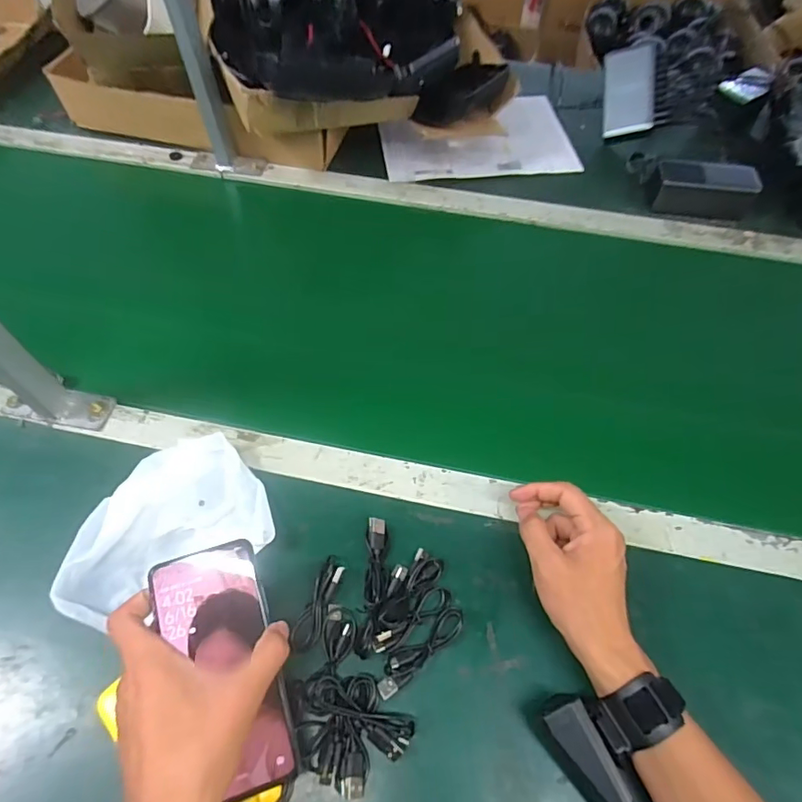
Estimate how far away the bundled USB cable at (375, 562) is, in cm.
44.5
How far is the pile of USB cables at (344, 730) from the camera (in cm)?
37.8
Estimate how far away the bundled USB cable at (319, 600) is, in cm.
42.4
